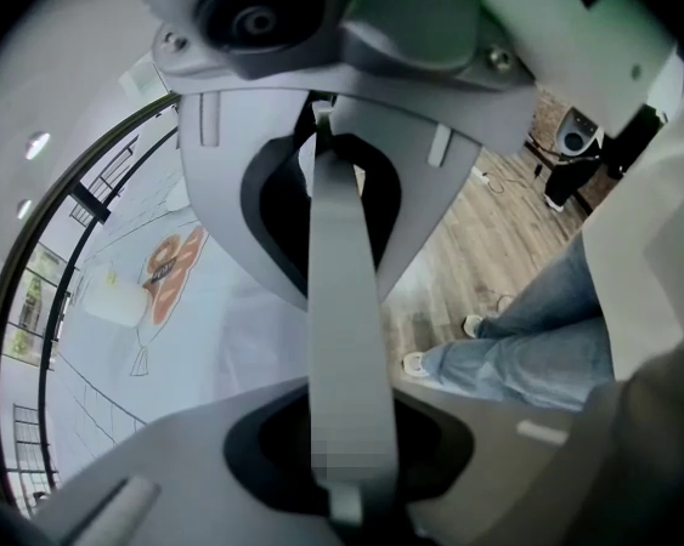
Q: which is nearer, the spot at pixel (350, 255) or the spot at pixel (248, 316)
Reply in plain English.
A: The spot at pixel (350, 255) is in front.
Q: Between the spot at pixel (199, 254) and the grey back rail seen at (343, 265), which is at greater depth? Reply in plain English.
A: The spot at pixel (199, 254).
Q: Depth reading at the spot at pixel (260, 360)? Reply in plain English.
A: Its depth is about 0.117 meters.
